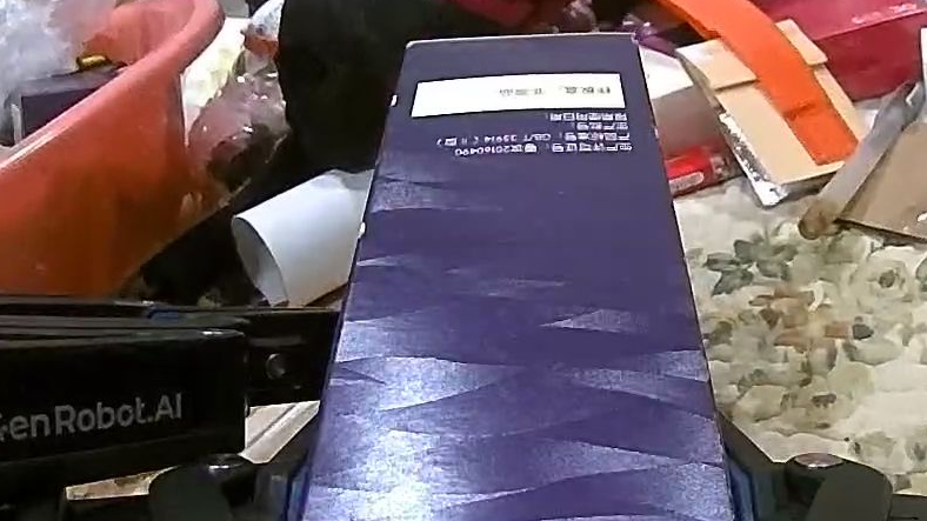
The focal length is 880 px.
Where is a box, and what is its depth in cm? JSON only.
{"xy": [520, 491], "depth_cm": 10.0}
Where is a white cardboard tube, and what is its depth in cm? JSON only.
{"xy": [298, 241], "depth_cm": 30.5}
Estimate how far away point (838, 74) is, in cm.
35.5
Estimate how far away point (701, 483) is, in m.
0.100
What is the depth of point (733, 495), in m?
0.099
